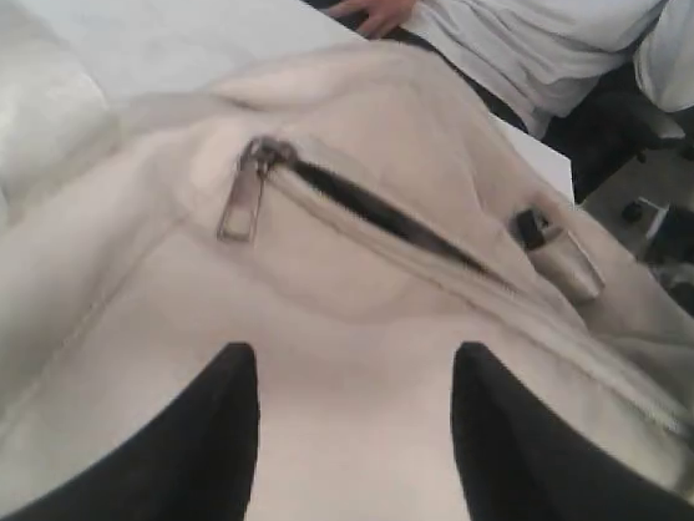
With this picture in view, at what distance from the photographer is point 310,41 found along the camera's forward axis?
0.552 meters

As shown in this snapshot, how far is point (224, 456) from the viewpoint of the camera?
109 millimetres

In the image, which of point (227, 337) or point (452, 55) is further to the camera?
point (452, 55)

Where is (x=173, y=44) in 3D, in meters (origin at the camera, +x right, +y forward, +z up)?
(-0.133, 0.463, 0.165)

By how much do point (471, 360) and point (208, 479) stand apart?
50mm

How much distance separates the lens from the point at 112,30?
441 millimetres

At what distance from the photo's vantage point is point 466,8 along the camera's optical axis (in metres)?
0.864

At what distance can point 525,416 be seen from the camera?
94mm

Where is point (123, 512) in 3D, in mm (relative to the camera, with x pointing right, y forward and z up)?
(-24, 69, -27)

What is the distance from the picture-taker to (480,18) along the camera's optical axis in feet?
2.853

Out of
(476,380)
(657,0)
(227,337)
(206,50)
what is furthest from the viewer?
(657,0)

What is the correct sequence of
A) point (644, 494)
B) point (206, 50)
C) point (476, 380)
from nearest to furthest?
point (644, 494) < point (476, 380) < point (206, 50)

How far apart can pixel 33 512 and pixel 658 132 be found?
0.945m

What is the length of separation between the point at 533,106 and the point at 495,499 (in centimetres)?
92.7

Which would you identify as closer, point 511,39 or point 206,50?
point 206,50

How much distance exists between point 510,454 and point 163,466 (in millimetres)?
52

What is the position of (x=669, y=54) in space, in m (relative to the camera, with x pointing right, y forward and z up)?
(0.438, 0.825, 0.280)

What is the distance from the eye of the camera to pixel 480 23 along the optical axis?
0.874 meters

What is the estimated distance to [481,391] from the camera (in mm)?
111

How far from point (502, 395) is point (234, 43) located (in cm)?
45.9

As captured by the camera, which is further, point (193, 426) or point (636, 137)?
point (636, 137)

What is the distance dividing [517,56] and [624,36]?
0.144m

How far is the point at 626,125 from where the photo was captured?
2.927 feet
